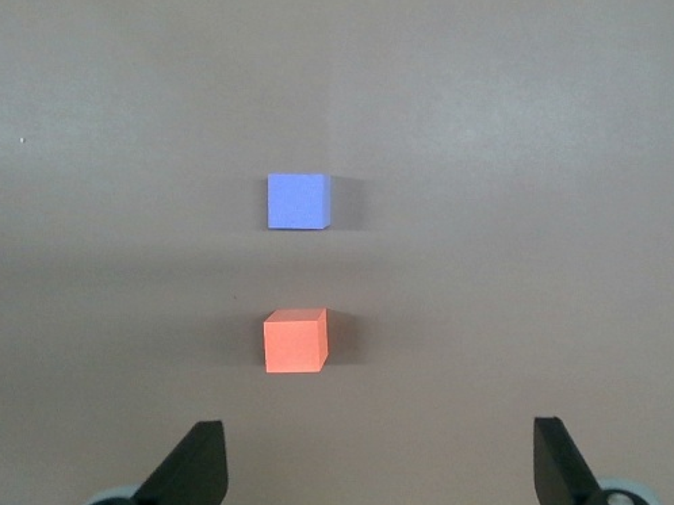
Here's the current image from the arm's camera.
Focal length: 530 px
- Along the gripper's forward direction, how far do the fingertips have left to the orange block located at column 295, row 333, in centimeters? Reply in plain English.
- To be level with the orange block located at column 295, row 333, the gripper must still advance 42.0 cm.
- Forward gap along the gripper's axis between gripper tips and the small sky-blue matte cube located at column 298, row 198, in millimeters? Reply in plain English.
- Projected onto the approach axis, the distance from the fingertips to the small sky-blue matte cube located at column 298, row 198 comes to 416 mm.
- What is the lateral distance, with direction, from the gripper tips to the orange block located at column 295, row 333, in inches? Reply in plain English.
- The side-to-side move that centers the gripper on the orange block located at column 295, row 333 is 4.7 in to the left.
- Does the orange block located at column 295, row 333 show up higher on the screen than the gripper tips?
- Yes.
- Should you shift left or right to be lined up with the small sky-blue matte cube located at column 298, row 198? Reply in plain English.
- The small sky-blue matte cube located at column 298, row 198 lies to the gripper's left.
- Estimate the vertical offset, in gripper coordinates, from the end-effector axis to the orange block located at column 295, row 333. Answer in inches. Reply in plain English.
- The up/down move of the end effector in its own frame that lines it up with the orange block located at column 295, row 333 is 3.8 in down.
